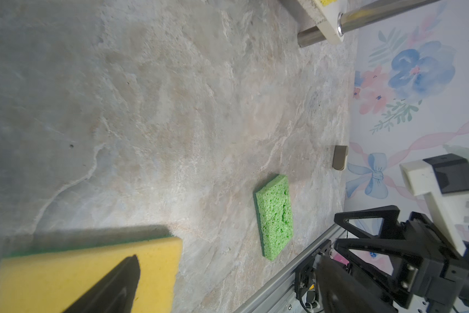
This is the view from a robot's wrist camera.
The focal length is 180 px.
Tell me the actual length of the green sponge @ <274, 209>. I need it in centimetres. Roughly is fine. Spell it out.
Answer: twelve centimetres
